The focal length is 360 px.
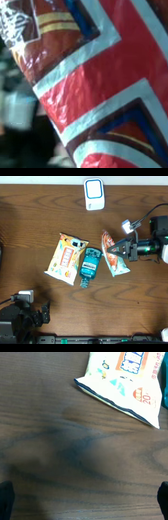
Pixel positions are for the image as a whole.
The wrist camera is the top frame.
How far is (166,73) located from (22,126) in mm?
329

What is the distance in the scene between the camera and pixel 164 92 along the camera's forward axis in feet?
0.23

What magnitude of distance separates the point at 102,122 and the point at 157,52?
0.02 metres

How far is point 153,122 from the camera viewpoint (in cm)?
6.9

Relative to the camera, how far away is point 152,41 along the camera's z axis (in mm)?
72

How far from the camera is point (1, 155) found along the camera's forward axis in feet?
1.35

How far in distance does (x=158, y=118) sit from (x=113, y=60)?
0.01 m

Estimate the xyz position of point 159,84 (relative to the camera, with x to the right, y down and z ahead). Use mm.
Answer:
(15, 0, 70)

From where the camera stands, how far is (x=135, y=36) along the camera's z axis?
0.236 ft

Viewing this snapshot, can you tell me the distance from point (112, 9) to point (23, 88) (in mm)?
310

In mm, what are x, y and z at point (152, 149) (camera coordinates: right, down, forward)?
(13, 13, 68)

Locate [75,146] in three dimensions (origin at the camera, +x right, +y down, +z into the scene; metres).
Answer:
(-0.001, 0.013, 0.072)

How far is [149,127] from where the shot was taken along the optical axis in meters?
0.07

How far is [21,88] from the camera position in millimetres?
376

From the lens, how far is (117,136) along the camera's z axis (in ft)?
0.23

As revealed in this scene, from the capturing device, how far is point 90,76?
0.235 ft
